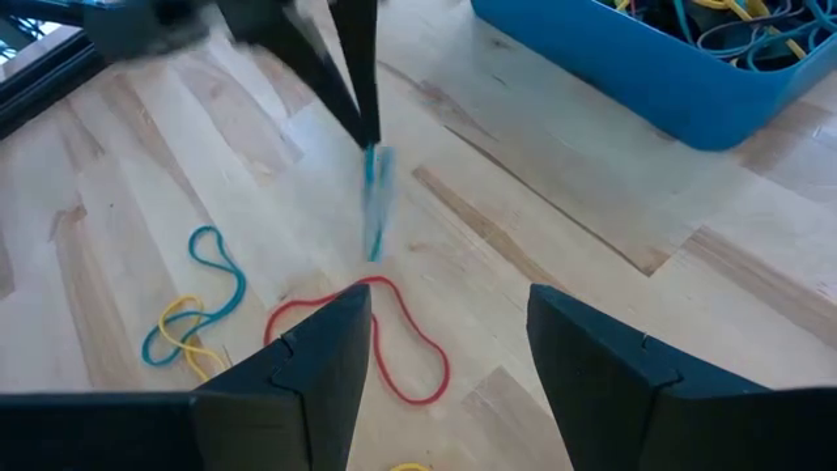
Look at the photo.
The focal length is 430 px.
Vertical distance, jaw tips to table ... 126 millimeters.
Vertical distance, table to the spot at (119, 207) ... 0 millimeters.
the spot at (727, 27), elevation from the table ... 28 millimeters.
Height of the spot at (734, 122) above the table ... 29 millimeters.
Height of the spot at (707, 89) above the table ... 48 millimeters.
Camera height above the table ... 229 millimeters.
